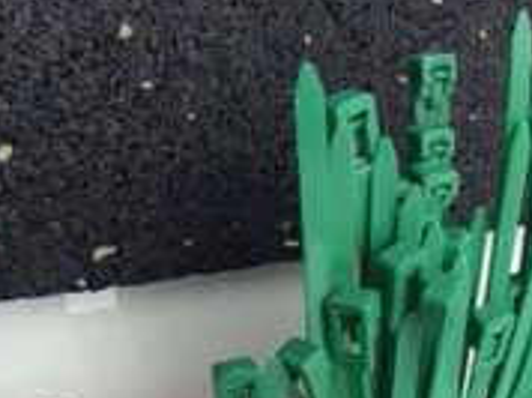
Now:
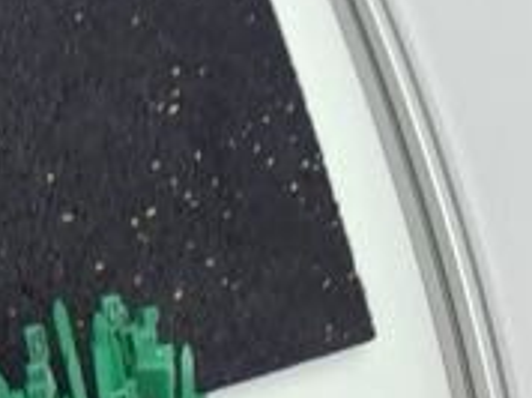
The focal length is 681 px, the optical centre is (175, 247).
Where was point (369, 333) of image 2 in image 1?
out of view
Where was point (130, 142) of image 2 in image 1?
out of view
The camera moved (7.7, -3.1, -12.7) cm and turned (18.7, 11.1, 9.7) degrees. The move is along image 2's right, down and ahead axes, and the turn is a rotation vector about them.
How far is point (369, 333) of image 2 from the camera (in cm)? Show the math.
Same point in image 1: out of view, so can't triangulate
Estimated depth ≈ 44.5 cm
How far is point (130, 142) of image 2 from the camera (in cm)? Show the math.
Same point in image 1: out of view, so can't triangulate
Estimated depth ≈ 39.4 cm
